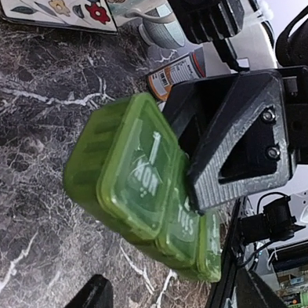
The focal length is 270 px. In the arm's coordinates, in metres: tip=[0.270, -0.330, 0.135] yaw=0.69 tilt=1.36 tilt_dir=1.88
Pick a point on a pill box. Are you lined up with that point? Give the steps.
Pill box: at (137, 181)
Going straight down, the gripper lands at: (15, 289)
Offset right in the picture ≈ -0.042 m (as if seen from straight overhead; perspective puts the point's pixel right of the landing spot)
Offset up in the picture ≈ 0.019 m
Picture right, in the arm's axes = (cos(yaw), sin(yaw)) = (cos(0.69), sin(0.69)) = (0.771, 0.637)
Picture up, in the arm's axes = (-sin(yaw), cos(yaw)) = (-0.637, 0.771)
Move = offset right × picture right + offset up × picture up = -0.042 × (0.771, 0.637) + 0.019 × (-0.637, 0.771) = (-0.044, -0.012) m
New position = tip + move = (0.270, -0.330) + (-0.044, -0.012) = (0.226, -0.342) m
Distance to move = √((-0.044)² + (-0.012)²) = 0.046 m
Lined up (within 0.02 m)? 0.046 ≥ 0.02, so no
